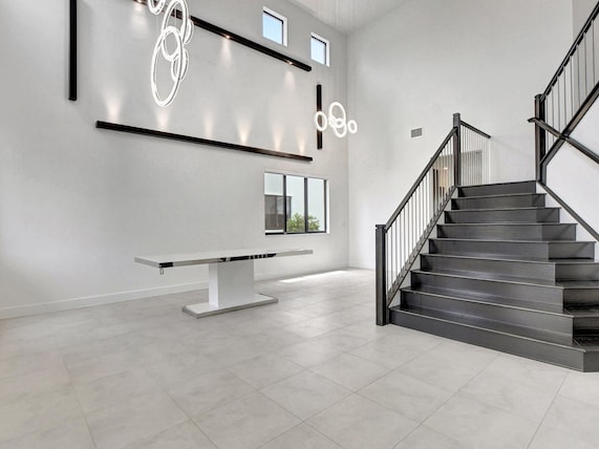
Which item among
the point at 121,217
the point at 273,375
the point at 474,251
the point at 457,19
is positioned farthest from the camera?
the point at 457,19

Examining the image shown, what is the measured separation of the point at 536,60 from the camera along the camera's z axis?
6004 millimetres

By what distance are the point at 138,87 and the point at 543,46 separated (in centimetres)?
702

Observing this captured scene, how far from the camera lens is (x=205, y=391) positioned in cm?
249

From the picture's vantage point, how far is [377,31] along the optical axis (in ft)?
27.8

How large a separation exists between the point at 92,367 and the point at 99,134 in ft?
12.0

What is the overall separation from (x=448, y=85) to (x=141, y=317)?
7273 mm

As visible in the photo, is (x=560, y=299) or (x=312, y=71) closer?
(x=560, y=299)

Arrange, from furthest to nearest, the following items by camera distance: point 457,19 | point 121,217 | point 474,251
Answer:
point 457,19 > point 121,217 > point 474,251

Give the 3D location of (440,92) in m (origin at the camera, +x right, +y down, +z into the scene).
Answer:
(3.06, -2.87, 7.31)

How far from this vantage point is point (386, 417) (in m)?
2.13

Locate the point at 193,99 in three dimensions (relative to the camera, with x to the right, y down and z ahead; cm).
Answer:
(-193, -228, 613)

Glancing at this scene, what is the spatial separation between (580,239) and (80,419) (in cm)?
512

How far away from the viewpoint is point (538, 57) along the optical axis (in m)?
5.98

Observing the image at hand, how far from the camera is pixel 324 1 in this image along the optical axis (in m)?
7.85

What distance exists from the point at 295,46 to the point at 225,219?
4.50m

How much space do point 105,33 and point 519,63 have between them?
713cm

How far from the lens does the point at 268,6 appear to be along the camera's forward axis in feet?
24.1

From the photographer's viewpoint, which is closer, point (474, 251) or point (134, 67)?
point (474, 251)

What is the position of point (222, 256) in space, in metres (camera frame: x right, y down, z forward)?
(-1.02, 0.43, 4.47)

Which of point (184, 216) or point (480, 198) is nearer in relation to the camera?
point (480, 198)

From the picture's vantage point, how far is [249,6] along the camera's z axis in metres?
6.95

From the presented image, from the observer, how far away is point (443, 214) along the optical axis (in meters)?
5.22
